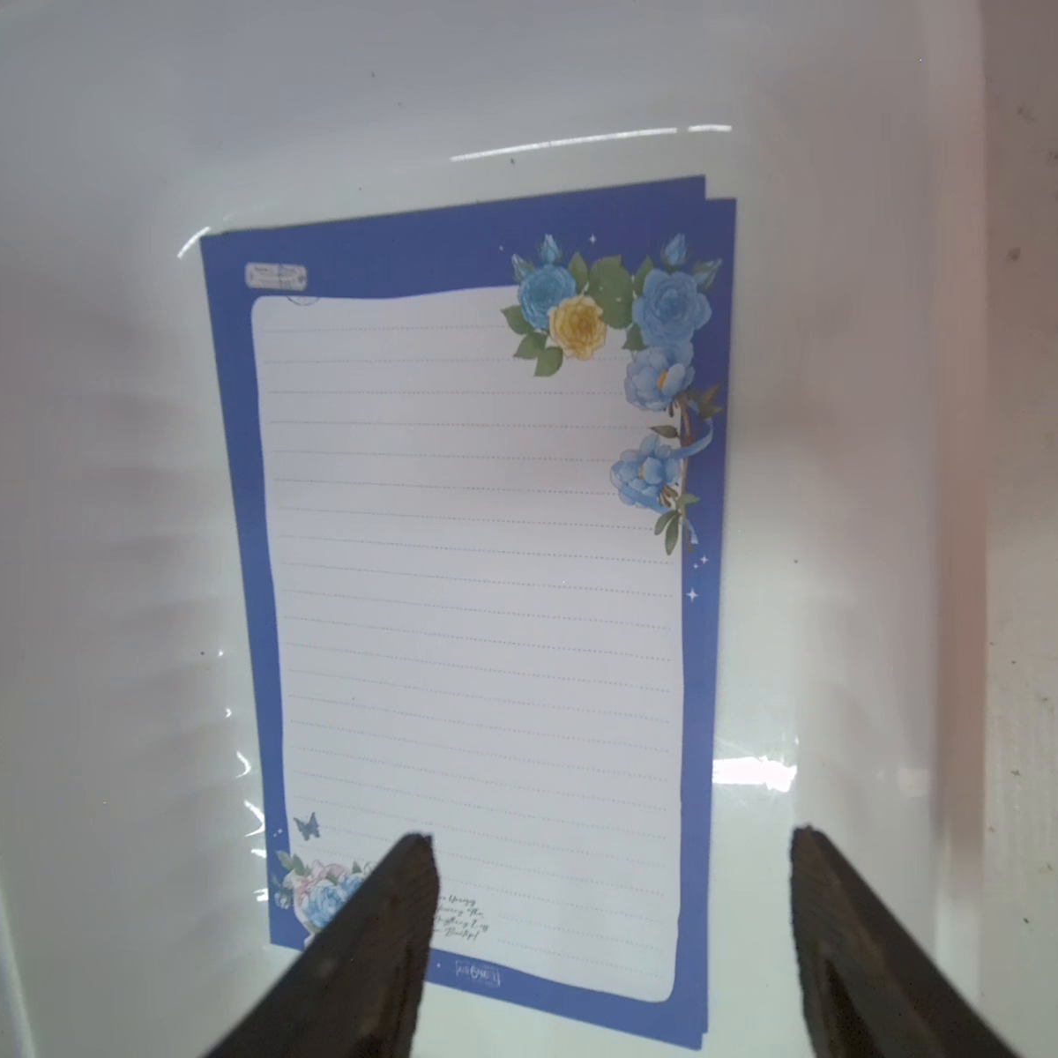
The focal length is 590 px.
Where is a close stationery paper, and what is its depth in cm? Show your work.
Pixel: (473, 365)
Opposite edges: (441, 984), (469, 205)
Apparent size = sqrt((469 - 441)**2 + (984 - 205)**2) = 780 px
True size ~ 25.7 cm
Distance = focal length * true size / apparent size = 590 * 25.7 / 780 = 19.4 cm
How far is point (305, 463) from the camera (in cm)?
20.6
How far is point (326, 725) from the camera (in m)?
0.22
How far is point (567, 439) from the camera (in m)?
0.18
